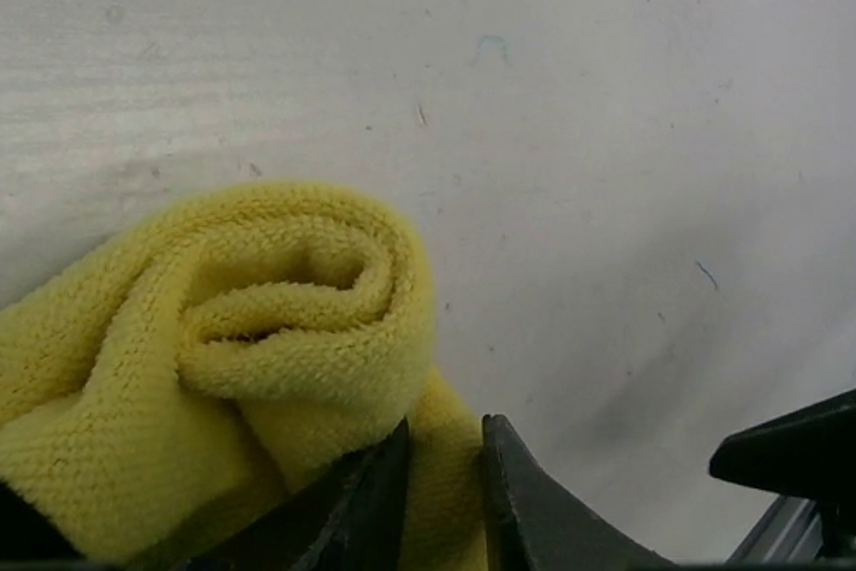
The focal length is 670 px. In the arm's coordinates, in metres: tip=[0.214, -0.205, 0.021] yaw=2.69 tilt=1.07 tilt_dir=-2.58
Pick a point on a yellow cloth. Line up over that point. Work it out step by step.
Yellow cloth: at (234, 344)
Spot straight below the gripper: (443, 425)
Gap right in the image ≈ -0.052 m
Gap up in the image ≈ 0.019 m
Image right, in the arm's axes = (cos(yaw), sin(yaw)) = (cos(2.69), sin(2.69)) = (-0.900, 0.436)
Image up, in the arm's axes = (-sin(yaw), cos(yaw)) = (-0.436, -0.900)
Move = gap right × image right + gap up × image up = -0.052 × (-0.900, 0.436) + 0.019 × (-0.436, -0.900) = (0.039, -0.040) m
Target = tip + move = (0.214, -0.205) + (0.039, -0.040) = (0.253, -0.245) m
Distance to move = √(0.039² + (-0.040)²) = 0.056 m
Lined up to begin with (within 0.02 m)? 0.056 ≥ 0.02, so no
